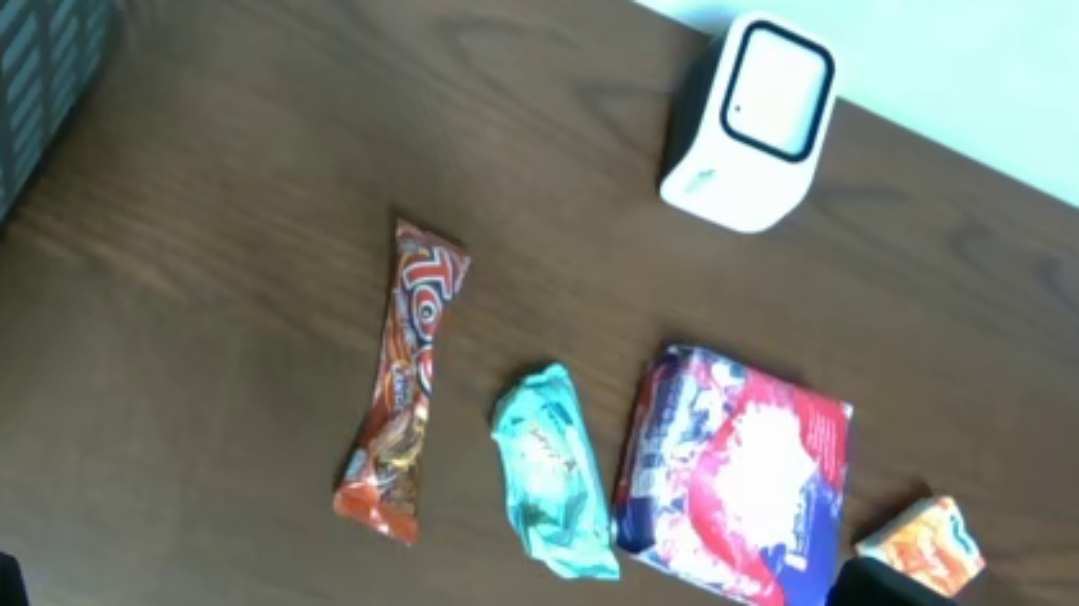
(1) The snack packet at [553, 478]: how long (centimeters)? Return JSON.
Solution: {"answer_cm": 11.2}
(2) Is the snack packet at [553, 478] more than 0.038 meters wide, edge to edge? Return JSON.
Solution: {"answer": true}
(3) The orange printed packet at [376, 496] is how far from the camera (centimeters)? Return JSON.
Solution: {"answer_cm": 44.4}
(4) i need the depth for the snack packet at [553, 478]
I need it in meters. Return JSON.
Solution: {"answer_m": 0.464}
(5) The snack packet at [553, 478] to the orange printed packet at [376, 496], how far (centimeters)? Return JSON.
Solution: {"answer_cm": 10.0}
